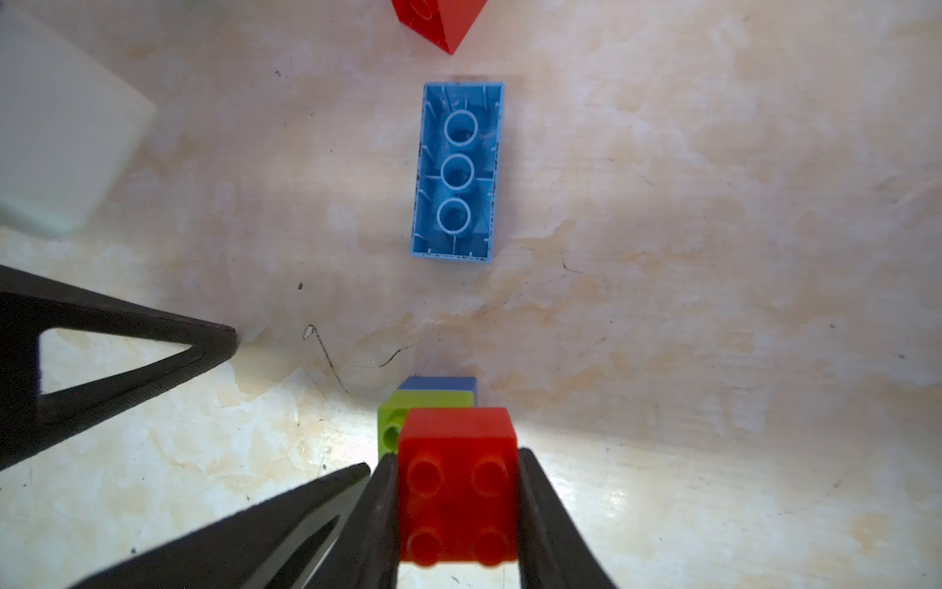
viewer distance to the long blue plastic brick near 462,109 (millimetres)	134
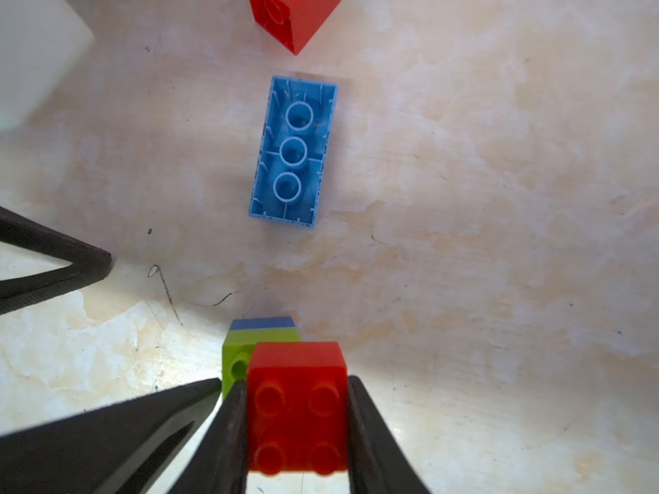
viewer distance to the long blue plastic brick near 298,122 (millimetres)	137
